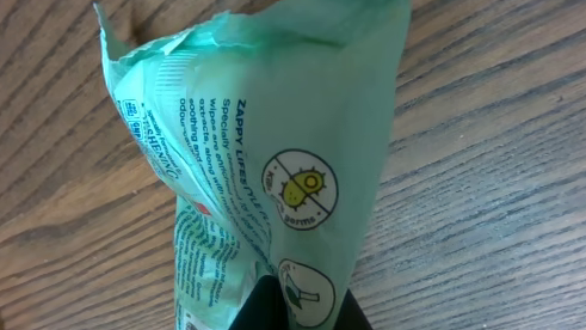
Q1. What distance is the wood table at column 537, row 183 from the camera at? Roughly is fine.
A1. That's 110 millimeters.

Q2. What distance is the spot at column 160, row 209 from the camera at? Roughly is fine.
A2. That's 137 millimeters.

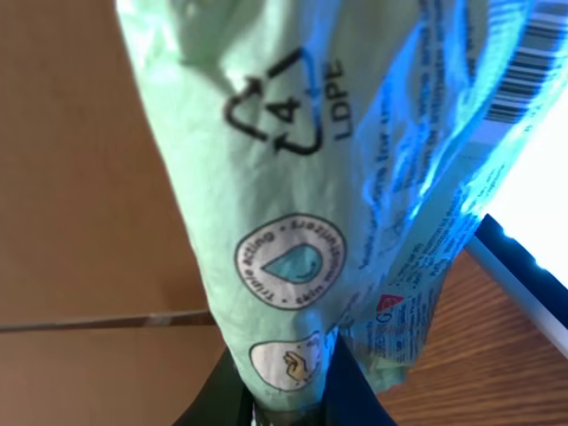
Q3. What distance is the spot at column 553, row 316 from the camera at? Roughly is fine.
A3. That's 82 millimeters.

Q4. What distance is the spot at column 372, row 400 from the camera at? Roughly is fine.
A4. That's 61 millimeters.

